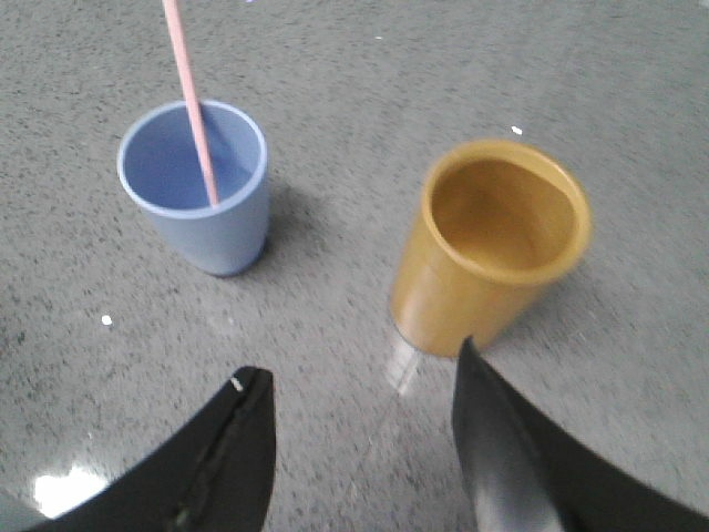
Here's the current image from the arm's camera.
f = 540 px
the surface at (589, 282) depth value	397 mm
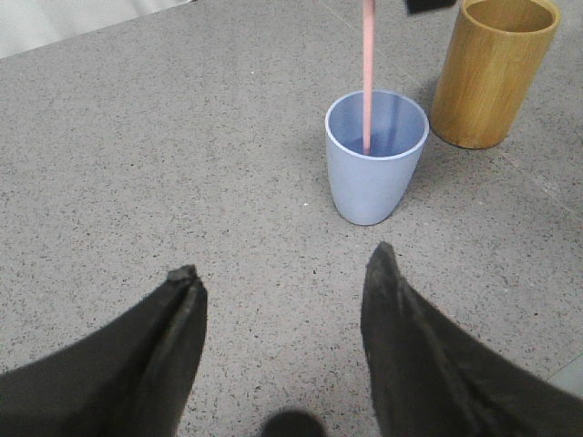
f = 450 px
the surface at (37, 175) depth value	467 mm
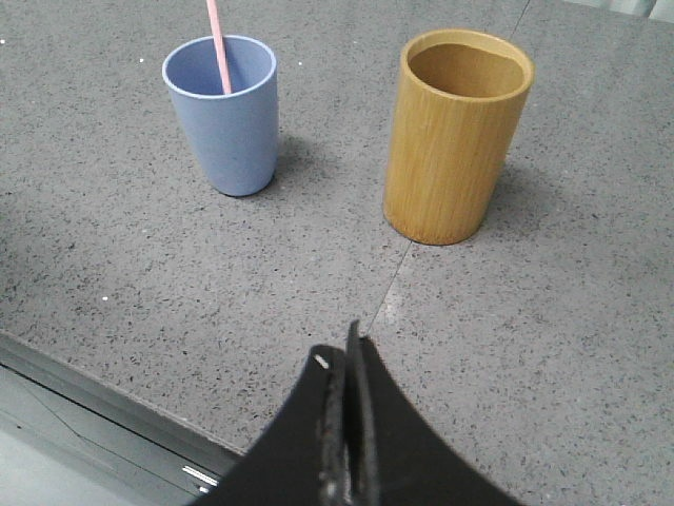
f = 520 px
the surface at (236, 241) depth value	399 mm
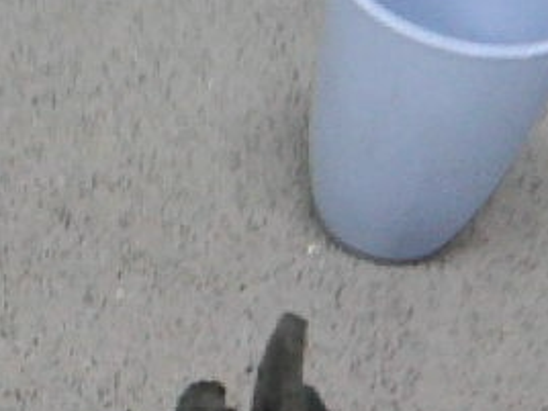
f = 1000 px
the surface at (207, 409) depth value	114 mm
